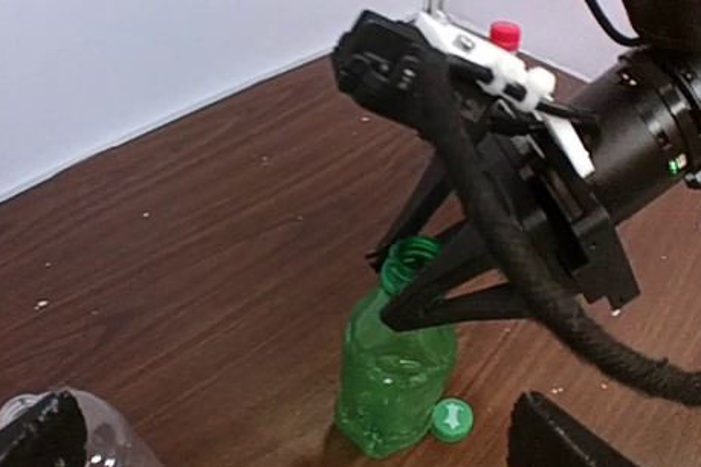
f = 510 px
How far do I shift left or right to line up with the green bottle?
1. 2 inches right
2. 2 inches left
1.
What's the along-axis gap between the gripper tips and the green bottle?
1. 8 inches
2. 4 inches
2.
